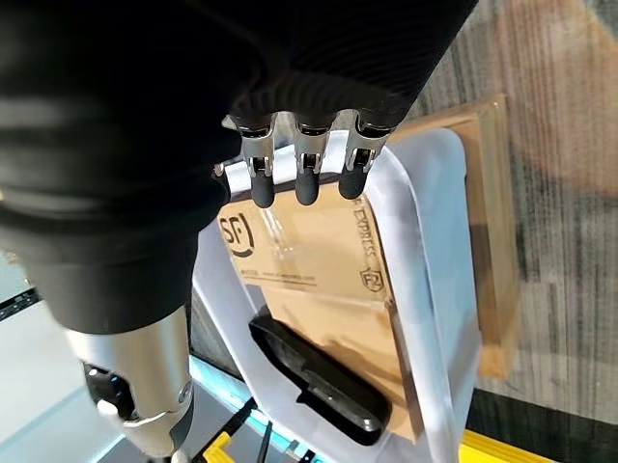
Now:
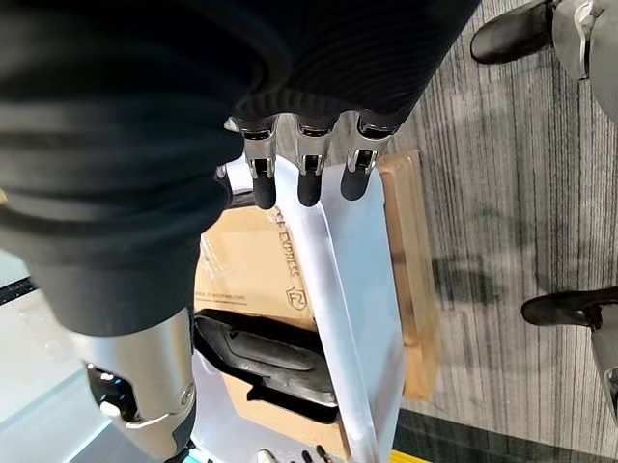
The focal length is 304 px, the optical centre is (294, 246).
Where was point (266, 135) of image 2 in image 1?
on the gripper
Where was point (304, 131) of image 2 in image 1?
on the gripper
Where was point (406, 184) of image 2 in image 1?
[491, 134]
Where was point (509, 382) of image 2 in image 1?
[602, 362]
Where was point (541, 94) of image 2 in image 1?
out of view
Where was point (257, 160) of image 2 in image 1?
on the gripper
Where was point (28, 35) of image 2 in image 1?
on the gripper
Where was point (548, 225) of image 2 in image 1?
out of view
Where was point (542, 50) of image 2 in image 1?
out of view
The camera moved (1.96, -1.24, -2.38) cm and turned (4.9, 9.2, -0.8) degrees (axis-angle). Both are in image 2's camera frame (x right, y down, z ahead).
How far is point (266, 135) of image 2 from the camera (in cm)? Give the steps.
In image 1: it moves with the camera, so can't triangulate
Depth by eye ≈ 14.0 cm
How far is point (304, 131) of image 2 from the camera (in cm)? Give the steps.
In image 1: it moves with the camera, so can't triangulate
Depth by eye ≈ 13.8 cm
